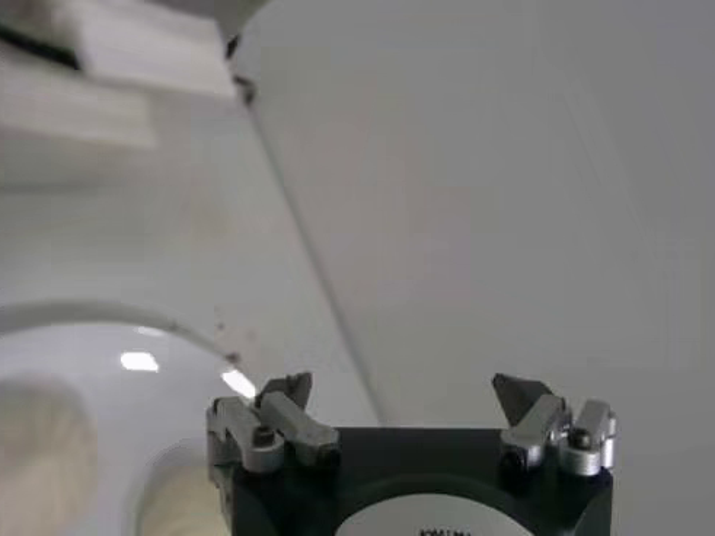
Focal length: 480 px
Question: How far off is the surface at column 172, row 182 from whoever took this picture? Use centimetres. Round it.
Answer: Roughly 45 centimetres from the viewpoint.

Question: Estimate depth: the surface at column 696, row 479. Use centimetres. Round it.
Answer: Roughly 38 centimetres.

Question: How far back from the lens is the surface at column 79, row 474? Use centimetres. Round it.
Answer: That's 30 centimetres.

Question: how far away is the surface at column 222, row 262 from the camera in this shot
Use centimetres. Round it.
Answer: 45 centimetres from the camera.

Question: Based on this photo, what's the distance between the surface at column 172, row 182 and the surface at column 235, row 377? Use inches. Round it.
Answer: Somewhere around 7 inches.

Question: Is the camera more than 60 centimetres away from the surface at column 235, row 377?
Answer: No

